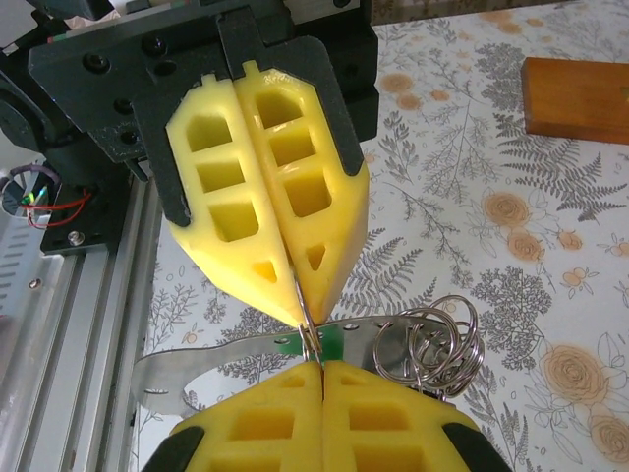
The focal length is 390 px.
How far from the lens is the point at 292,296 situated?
0.293 feet

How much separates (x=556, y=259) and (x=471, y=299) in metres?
0.09

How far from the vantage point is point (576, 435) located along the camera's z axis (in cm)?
24.3

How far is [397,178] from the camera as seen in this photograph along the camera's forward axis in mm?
379

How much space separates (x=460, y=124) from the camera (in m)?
0.42

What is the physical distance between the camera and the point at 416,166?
38.7cm

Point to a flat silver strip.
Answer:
[216,359]

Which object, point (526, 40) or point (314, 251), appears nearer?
point (314, 251)

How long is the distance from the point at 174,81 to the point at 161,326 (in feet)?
0.81

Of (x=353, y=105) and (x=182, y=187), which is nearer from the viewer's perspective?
(x=182, y=187)

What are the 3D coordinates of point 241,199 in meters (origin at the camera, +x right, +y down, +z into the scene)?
(-0.018, -0.009, 0.092)

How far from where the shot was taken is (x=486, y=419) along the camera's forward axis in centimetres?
25.2

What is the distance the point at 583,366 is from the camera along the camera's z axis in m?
0.27

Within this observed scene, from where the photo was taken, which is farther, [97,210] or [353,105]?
[97,210]

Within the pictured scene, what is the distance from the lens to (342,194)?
9.4cm

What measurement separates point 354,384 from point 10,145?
1.752 feet

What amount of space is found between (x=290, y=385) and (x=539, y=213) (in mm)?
339

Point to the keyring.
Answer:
(309,332)

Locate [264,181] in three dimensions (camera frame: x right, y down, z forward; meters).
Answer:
(-0.013, -0.013, 0.094)
